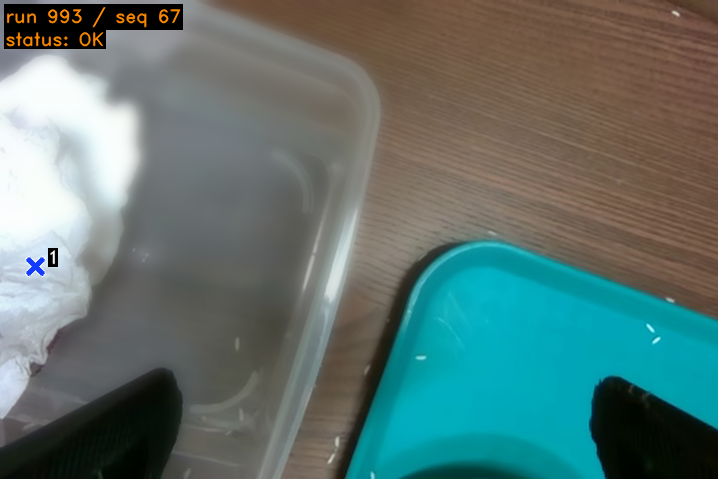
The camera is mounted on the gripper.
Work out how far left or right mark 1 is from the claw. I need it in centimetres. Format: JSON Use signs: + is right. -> {"right_cm": -14.7}
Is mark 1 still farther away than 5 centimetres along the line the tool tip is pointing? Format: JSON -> {"estimate": true}
